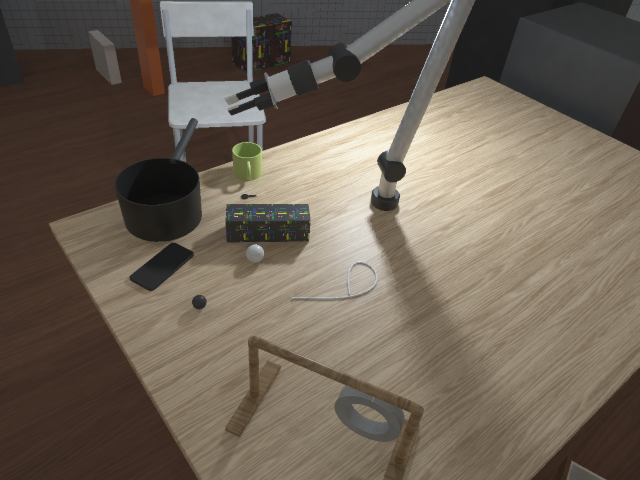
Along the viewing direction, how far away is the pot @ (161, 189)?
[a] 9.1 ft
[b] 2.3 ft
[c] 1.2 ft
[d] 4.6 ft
[d]

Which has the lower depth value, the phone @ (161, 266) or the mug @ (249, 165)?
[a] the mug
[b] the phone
[b]

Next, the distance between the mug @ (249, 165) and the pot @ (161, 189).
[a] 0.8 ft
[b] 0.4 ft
[a]

